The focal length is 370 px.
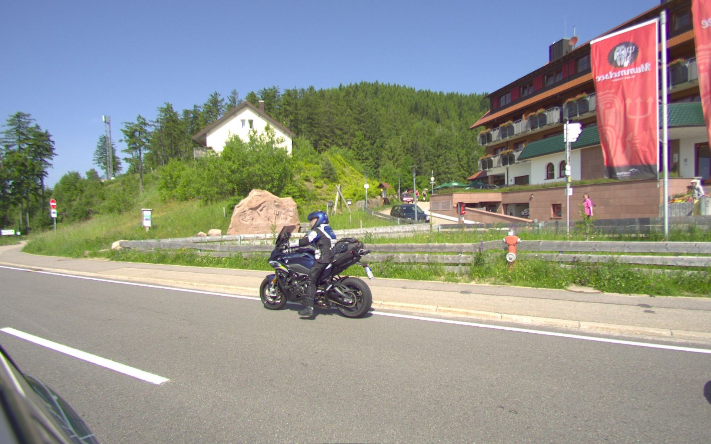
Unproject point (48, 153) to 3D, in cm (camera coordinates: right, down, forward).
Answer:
(-6373, -1386, 7817)

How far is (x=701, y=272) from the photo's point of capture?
6.36 metres

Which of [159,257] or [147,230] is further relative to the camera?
[147,230]

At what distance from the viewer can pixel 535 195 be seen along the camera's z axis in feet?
82.9

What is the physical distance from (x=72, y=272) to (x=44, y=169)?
275ft

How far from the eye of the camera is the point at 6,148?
7473 cm

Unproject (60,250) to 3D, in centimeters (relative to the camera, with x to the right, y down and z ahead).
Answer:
(-1431, 144, 1827)

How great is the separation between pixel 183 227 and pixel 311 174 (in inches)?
811

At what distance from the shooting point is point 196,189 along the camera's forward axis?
29732 millimetres

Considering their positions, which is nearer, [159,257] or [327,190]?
[159,257]

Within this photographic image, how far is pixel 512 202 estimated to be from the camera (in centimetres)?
2759

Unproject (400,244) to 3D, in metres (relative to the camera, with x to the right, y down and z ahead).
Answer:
(1.22, 0.55, 8.86)

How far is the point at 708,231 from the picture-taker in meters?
8.67

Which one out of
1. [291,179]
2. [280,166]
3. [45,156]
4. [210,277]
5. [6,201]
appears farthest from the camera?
[45,156]

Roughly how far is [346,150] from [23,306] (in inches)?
2039

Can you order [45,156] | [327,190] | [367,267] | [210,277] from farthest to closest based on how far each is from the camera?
[45,156]
[327,190]
[210,277]
[367,267]

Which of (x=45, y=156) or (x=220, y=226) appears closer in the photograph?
(x=220, y=226)

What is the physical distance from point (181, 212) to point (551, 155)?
26761mm

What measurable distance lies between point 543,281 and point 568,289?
1.76ft

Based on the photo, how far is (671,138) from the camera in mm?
9376

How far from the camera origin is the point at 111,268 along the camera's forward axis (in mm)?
12754

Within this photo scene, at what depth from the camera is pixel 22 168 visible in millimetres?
65464

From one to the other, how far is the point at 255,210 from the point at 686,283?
1633cm
